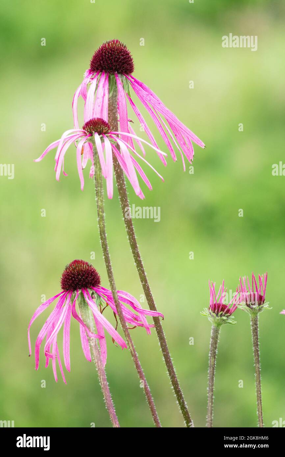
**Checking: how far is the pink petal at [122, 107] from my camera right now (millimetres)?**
490 mm

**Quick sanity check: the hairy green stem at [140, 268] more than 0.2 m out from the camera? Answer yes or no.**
yes

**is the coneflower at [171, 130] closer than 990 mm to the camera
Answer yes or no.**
yes

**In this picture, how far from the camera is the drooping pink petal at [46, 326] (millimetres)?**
476 mm

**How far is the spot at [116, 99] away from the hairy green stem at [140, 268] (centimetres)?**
10.9 cm

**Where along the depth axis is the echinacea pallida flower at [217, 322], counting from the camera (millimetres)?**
489 mm

